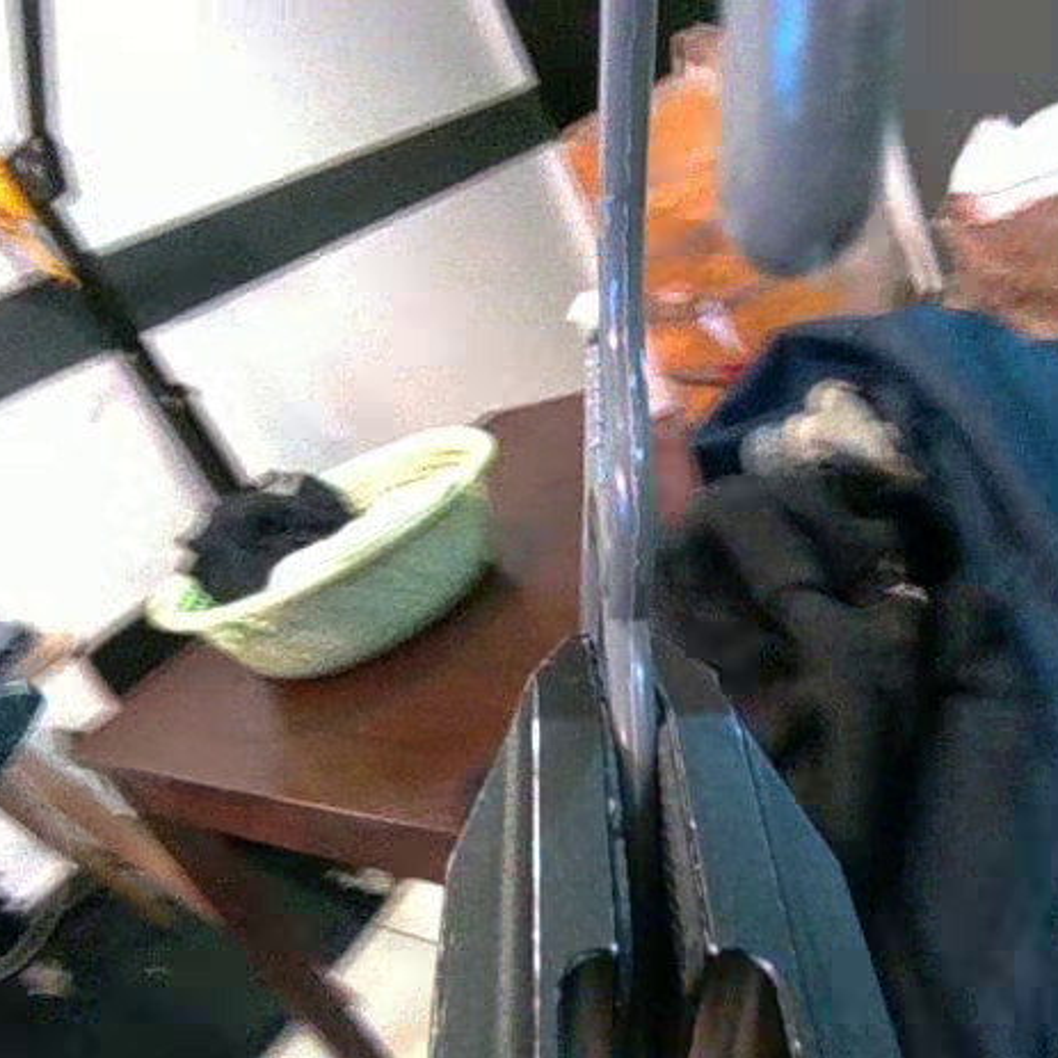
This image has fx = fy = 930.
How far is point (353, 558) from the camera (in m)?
0.61
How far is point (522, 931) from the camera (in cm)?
6.8
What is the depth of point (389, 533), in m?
0.62
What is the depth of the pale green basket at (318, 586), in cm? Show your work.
True span: about 22.5 cm
Endpoints: (223, 650), (484, 477)
Apparent span = sqrt((484 - 223)^2 + (650 - 477)^2) = 313 px
Distance from the camera = focal length * true span / apparent span = 930 * 22.5 / 313 = 66.9 cm
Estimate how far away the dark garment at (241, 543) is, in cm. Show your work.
True span: about 13.0 cm
Endpoints: (198, 577), (321, 483)
Apparent span = sqrt((321 - 198)^2 + (577 - 483)^2) = 155 px
Distance from the camera = focal length * true span / apparent span = 930 * 13.0 / 155 = 78.0 cm
